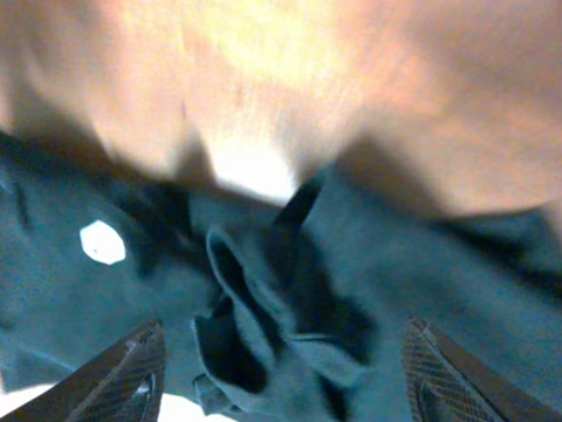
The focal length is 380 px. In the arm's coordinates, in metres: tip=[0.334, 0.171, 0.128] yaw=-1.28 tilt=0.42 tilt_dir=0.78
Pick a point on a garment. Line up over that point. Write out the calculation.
Garment: pixel (283, 288)
Going straight down, the gripper lands at: (328, 259)
Offset right in the image ≈ -0.019 m
Offset up in the image ≈ -0.011 m
Image right, in the arm's axes = (cos(yaw), sin(yaw)) = (cos(-1.28), sin(-1.28)) = (0.287, -0.958)
Image up, in the arm's axes = (-sin(yaw), cos(yaw)) = (0.958, 0.287)
Move = offset right * image right + offset up * image up = -0.019 * (0.287, -0.958) + (-0.011) * (0.958, 0.287) = (-0.016, 0.015) m
New position = tip + move = (0.334, 0.171) + (-0.016, 0.015) = (0.318, 0.186) m
Length of the move = sqrt((-0.016)^2 + 0.015^2) = 0.022 m
Lined up before moving (within 0.02 m)? 0.022 >= 0.02, so no
